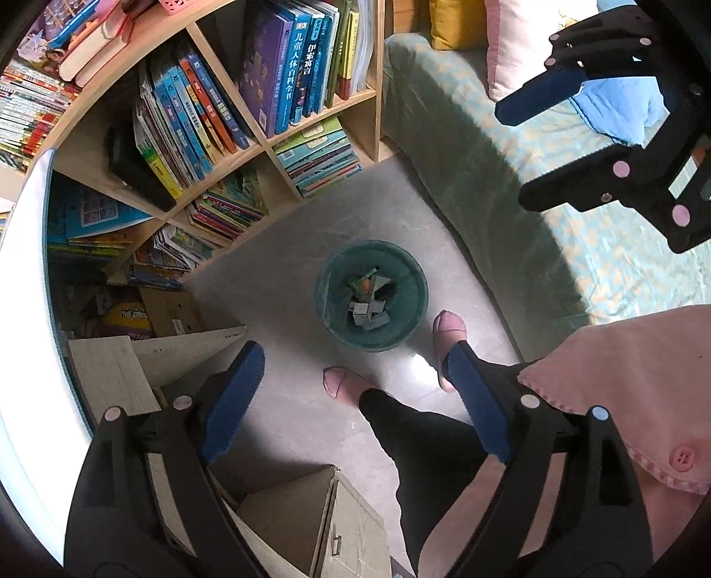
Input: How far does the camera sit from the point at x=319, y=68? (in millimetres)
Output: approx. 417 millimetres
Input: The floor located at x=391, y=200 — depth? (in millimetres)
Output: approx. 909 millimetres
Input: Estimate depth: the point at x=307, y=445. (in millimetres)
Output: approx. 812 millimetres
